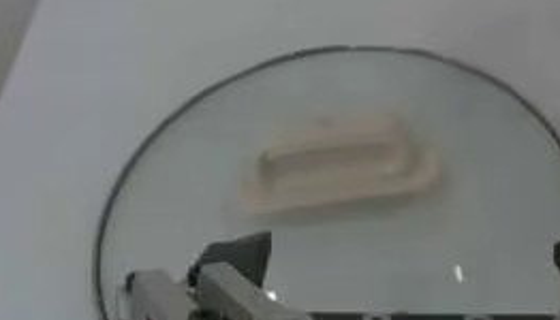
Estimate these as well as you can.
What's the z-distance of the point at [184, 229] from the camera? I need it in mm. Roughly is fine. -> Close to 426 millimeters.
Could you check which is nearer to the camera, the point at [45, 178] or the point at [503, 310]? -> It's the point at [503, 310].
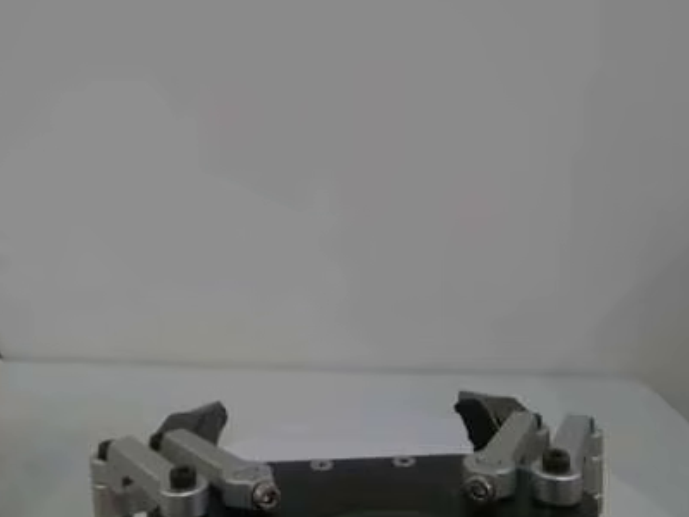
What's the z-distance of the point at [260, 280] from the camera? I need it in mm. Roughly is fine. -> Close to 630 millimeters.
